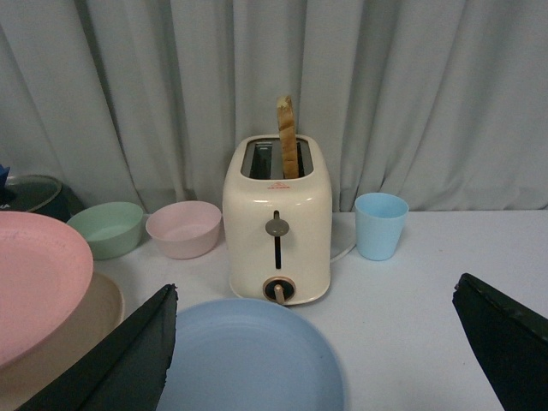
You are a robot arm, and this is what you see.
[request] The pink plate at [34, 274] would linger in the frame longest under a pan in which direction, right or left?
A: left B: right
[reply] A
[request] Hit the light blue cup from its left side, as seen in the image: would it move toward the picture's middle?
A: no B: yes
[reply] A
